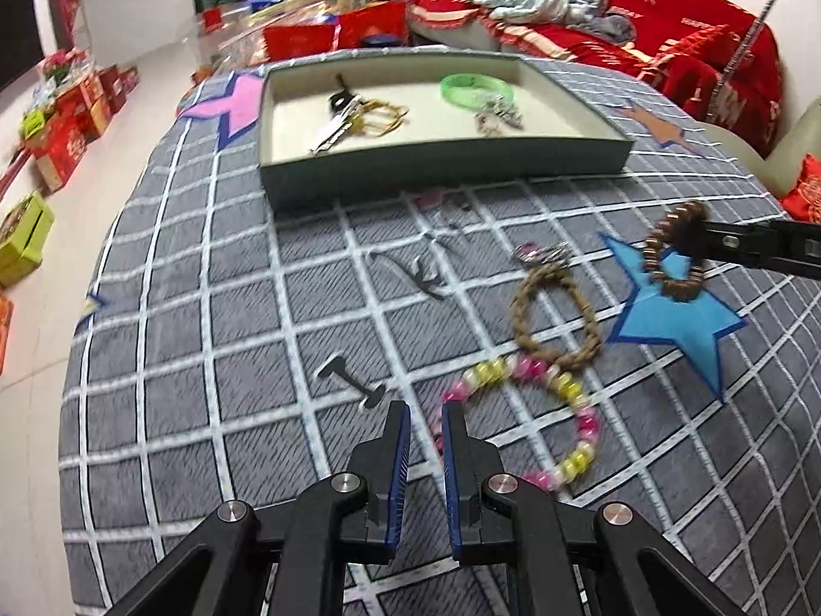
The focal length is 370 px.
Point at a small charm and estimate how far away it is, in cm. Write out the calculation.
Position in the image: (335, 365)
Opposite edges: (324, 363), (381, 400)
Size in the image = √((381 - 324)² + (400 - 363)²) = 68 px
Actual size ≈ 3.0 cm
Depth = focal length · actual size / size in the image = 370 · 3.0 / 68 = 16.3 cm
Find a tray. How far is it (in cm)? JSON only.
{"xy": [438, 146], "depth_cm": 20.9}
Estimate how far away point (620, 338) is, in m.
0.180
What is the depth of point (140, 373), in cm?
14.4
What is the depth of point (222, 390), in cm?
14.6
